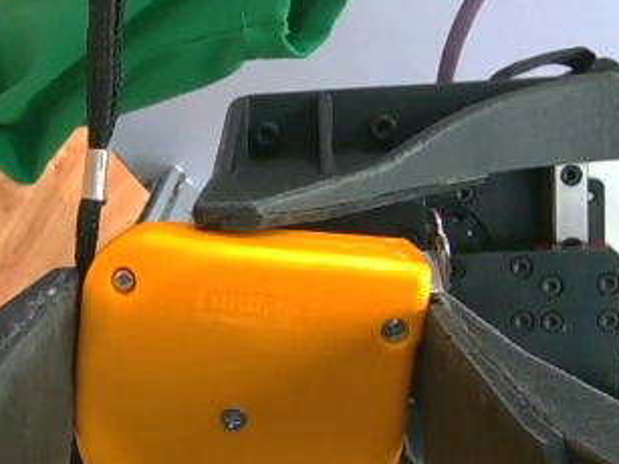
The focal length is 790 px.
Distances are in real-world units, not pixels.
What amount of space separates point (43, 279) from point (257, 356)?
1.57 inches

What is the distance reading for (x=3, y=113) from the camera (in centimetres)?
46.0

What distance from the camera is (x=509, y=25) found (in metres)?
0.678

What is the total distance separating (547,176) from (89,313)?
0.453ft

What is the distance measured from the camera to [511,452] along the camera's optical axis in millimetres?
91

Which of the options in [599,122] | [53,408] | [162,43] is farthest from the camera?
[162,43]

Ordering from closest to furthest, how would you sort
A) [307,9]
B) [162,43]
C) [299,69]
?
[307,9] < [162,43] < [299,69]

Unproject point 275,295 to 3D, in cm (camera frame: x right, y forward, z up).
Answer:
(-0.6, 12.9, -1.0)

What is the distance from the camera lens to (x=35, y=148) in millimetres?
492

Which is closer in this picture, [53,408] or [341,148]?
[53,408]

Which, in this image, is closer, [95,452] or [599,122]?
[95,452]

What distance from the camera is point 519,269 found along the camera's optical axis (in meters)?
0.212

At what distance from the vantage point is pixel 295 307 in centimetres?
13.0

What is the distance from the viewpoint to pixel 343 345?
0.430 feet

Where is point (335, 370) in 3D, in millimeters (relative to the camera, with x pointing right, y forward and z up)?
(4, 132, -23)

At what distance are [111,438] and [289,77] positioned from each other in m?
0.608

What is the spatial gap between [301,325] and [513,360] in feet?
0.122

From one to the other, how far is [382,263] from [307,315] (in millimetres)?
15

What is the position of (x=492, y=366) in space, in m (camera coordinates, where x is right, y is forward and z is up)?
(0.023, 0.103, -0.017)

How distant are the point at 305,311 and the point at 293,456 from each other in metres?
0.026

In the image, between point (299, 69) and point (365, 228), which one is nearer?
point (365, 228)

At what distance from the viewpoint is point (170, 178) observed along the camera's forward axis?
782 mm

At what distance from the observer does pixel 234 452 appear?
13.5 cm
